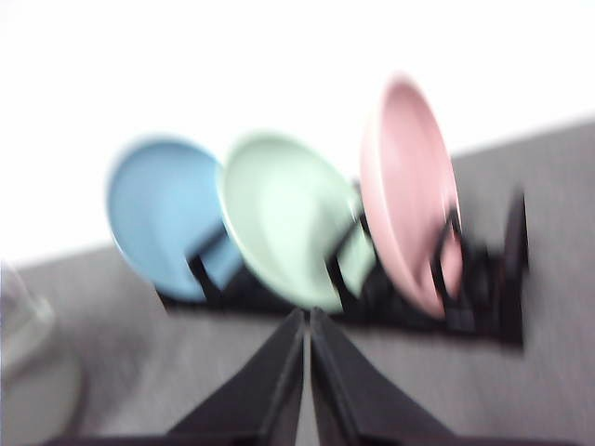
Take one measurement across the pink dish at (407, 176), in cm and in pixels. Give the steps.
Physical size ≈ 18.9 cm
Opposite edges: (390, 82), (429, 314)
Size in the image = √((429 − 390)² + (314 − 82)²) = 235 px
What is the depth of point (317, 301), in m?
0.40
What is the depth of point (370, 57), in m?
0.67
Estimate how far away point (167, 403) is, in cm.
38.9
